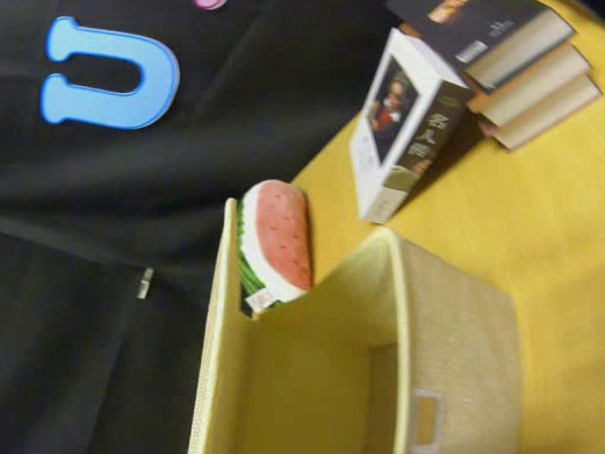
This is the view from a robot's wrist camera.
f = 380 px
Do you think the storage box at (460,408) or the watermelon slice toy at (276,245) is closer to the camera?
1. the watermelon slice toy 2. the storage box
2
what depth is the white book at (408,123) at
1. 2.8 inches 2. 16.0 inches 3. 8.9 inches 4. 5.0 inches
2
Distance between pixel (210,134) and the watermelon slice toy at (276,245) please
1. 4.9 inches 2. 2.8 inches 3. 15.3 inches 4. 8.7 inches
3
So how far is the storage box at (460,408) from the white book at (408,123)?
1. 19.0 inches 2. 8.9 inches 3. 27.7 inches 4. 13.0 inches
4
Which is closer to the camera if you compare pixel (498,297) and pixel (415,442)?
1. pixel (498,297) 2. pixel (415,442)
2
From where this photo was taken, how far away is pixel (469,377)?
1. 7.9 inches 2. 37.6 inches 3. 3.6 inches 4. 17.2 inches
1
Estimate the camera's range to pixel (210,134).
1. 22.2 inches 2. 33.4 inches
2
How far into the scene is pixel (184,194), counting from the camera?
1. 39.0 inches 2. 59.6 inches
1
